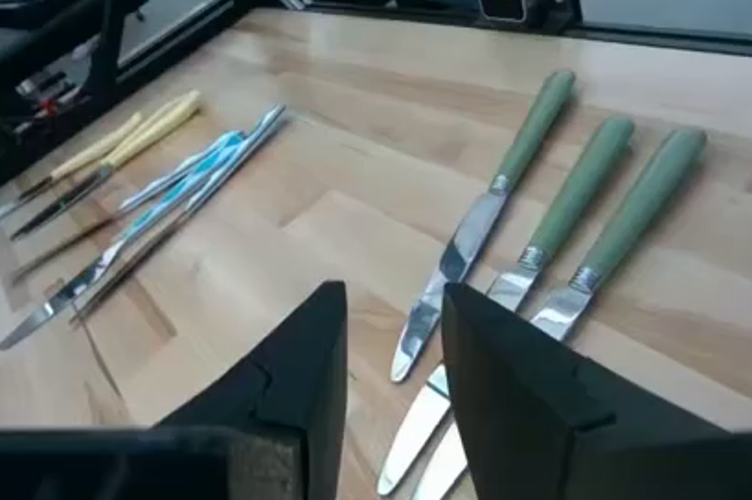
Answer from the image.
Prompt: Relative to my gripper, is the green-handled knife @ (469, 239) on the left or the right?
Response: right

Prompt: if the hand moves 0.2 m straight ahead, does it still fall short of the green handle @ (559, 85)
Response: Yes.

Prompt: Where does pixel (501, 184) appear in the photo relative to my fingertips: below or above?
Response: Above.

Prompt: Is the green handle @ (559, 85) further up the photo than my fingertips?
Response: Yes.

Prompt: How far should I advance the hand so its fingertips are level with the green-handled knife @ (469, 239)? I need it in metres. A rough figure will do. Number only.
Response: 0.18

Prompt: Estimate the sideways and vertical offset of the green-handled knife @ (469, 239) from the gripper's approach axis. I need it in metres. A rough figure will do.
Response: right: 0.05; down: 0.06

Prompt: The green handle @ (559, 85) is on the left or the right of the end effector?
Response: right

